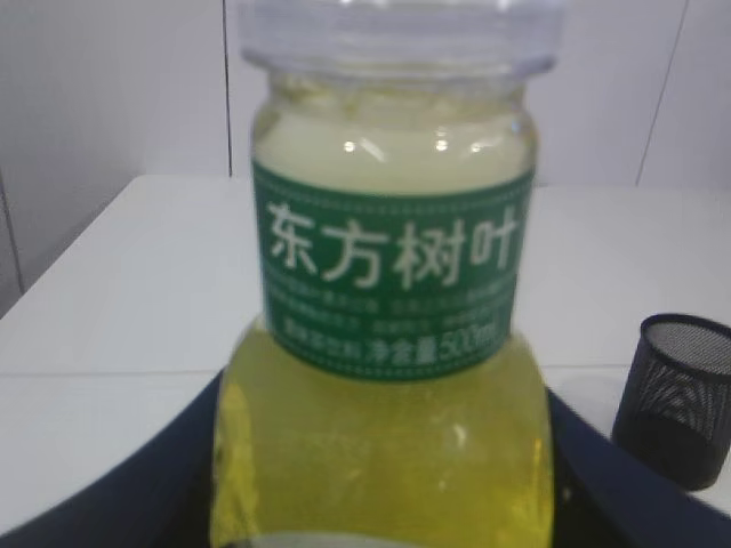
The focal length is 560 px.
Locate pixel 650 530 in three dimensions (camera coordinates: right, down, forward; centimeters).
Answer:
(3.2, 3.1, 6.4)

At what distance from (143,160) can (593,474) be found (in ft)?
3.390

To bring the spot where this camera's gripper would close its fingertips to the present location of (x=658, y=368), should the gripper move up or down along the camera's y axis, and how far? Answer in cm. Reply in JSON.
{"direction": "down", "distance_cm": 4.9}

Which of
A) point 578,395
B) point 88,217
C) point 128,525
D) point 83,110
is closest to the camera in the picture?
point 128,525

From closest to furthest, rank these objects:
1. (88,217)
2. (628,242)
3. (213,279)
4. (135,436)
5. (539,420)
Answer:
(539,420) < (135,436) < (213,279) < (628,242) < (88,217)

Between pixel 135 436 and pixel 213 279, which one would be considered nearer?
pixel 135 436

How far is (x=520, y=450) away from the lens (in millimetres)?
98

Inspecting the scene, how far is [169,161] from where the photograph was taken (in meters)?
1.004

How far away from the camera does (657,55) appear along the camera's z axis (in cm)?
99.5

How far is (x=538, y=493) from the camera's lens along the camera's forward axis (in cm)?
9.0

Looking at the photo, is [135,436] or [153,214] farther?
[153,214]

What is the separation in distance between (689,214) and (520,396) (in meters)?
1.052

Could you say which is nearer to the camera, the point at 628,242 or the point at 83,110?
the point at 628,242

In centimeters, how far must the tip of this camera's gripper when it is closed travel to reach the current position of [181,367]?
45.0

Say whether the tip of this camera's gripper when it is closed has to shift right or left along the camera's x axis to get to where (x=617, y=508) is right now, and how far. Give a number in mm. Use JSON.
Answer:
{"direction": "right", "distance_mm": 28}

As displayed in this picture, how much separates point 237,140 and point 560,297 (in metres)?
0.614

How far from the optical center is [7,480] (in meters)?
0.399

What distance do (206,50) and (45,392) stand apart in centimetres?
62.5

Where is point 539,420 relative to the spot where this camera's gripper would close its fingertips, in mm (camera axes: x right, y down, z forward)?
(26, -5, -28)

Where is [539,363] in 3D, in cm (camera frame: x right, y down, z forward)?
(17.3, 10.8, 56.1)

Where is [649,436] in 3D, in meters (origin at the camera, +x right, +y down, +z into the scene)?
(0.211, 0.135, 0.422)

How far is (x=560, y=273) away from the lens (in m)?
0.751

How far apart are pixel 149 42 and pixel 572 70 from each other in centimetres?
71.6

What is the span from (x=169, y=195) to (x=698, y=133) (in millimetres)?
975

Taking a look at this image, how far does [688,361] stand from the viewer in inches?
17.95

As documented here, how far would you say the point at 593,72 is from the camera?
1.000 m

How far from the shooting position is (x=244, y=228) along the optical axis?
84.2 centimetres
